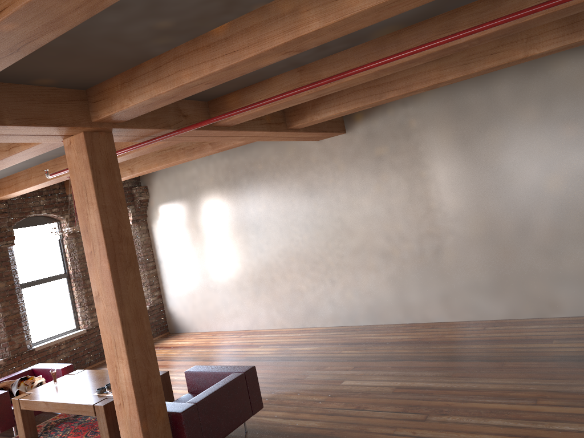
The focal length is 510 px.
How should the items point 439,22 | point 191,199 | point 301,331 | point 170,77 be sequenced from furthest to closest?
1. point 191,199
2. point 301,331
3. point 439,22
4. point 170,77

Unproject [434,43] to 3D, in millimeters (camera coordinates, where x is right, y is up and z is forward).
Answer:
(964, 1030, 3411)

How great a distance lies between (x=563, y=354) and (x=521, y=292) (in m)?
1.51

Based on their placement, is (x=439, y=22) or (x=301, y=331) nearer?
(x=439, y=22)

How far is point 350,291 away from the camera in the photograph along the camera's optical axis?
325 inches

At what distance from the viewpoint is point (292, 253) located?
877 cm

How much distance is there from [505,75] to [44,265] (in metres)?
7.97

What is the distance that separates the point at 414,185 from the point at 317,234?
6.17ft

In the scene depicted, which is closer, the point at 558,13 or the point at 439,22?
the point at 558,13

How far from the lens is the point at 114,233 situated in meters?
4.21

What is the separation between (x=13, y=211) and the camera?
830 centimetres

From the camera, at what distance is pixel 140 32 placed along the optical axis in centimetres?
313

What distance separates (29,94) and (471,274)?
598cm

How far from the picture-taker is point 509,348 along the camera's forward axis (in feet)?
19.3

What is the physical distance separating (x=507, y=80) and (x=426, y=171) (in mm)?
1619

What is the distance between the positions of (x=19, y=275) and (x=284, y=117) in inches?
212

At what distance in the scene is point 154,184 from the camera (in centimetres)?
1042

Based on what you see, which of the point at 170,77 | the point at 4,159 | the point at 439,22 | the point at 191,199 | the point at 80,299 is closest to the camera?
the point at 170,77

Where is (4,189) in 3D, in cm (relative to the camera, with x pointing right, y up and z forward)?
(-428, 9, 753)

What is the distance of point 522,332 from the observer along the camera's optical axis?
634cm

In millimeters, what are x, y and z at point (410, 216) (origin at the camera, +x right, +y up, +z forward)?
(1785, -312, 7584)

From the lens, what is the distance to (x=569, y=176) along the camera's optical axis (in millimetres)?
6427

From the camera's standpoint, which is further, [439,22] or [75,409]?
[75,409]
